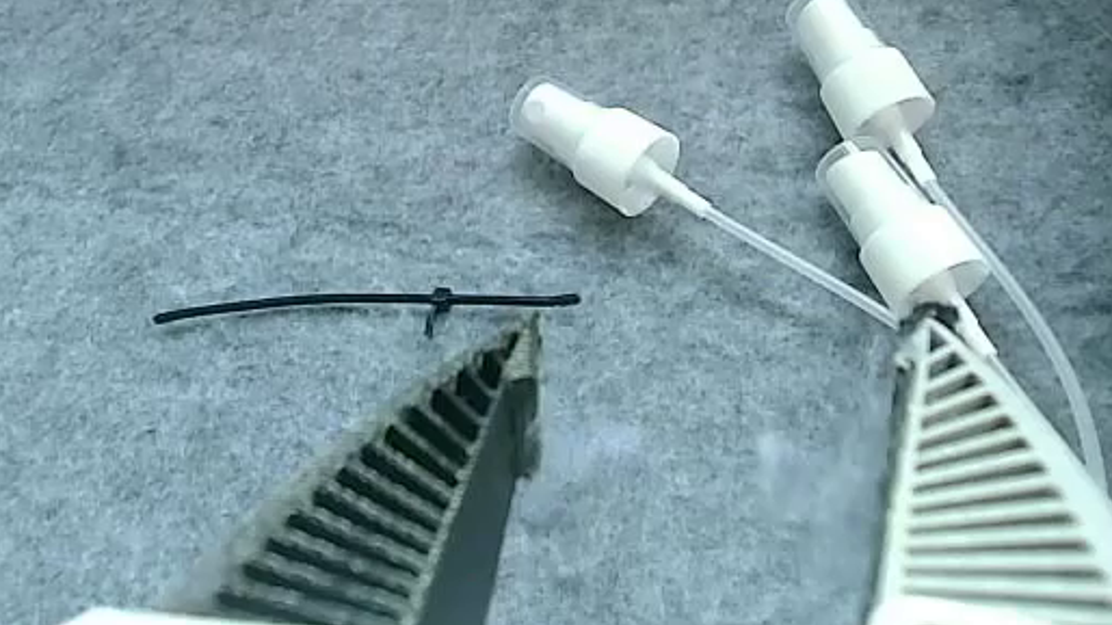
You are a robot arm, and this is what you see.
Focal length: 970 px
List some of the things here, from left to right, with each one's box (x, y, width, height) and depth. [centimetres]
1. black cable tie: [151, 285, 431, 52], 23.8 cm
2. white spray nozzle: [511, 80, 199, 136], 23.1 cm
3. white spray nozzle: [818, 143, 171, 175], 20.9 cm

